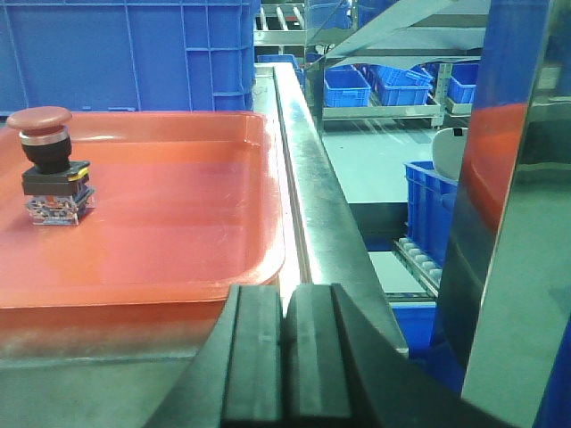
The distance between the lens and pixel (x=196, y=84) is 54.4 cm.
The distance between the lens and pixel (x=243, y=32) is 53.1 cm.
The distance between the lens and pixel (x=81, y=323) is 18.8 cm.
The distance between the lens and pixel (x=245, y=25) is 53.2 cm.
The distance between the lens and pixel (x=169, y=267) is 26.7 cm.
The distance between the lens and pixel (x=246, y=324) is 9.4 cm.
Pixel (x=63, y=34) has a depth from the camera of 51.4 cm.
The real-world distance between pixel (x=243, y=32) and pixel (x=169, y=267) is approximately 35.8 cm.
